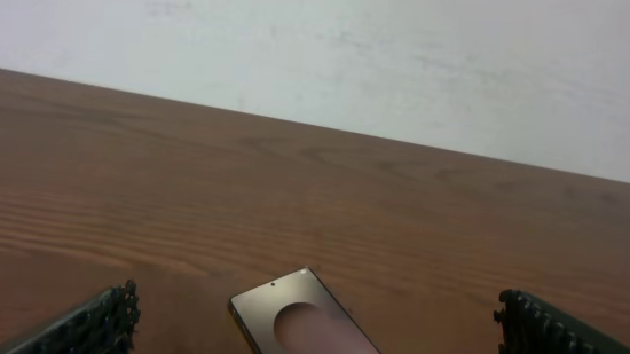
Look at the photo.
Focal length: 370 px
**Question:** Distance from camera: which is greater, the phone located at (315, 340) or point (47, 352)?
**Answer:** The phone located at (315, 340).

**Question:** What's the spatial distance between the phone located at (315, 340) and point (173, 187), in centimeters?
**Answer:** 23.0 cm.

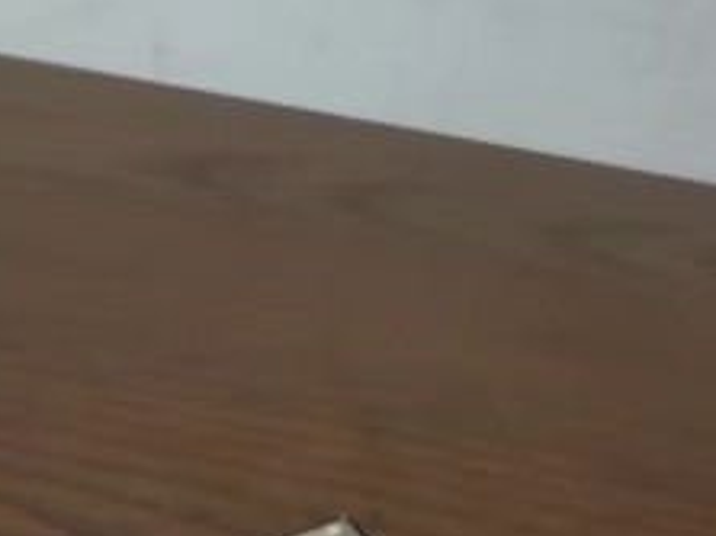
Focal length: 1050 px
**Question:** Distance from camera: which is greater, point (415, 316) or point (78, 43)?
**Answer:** Point (78, 43).

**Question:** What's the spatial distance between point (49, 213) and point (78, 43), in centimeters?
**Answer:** 16.7 cm.

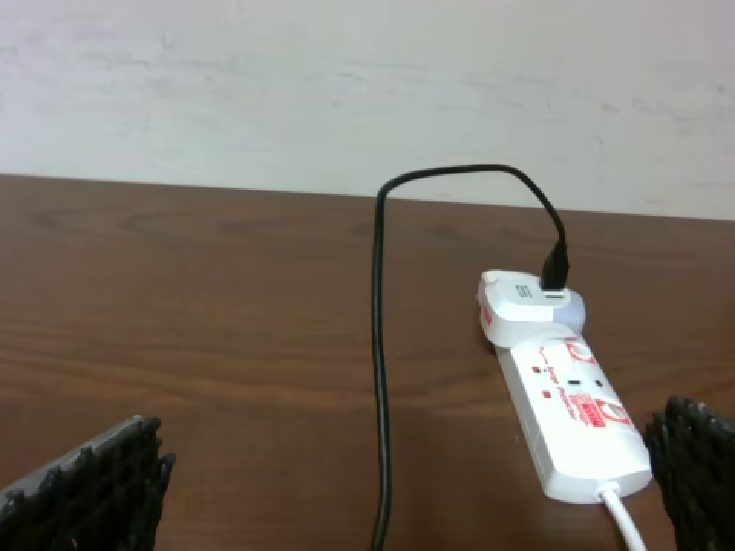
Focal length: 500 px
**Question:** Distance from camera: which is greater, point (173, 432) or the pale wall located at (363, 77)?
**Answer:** The pale wall located at (363, 77).

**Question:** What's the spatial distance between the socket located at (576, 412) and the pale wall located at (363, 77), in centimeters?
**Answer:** 41.9 cm.

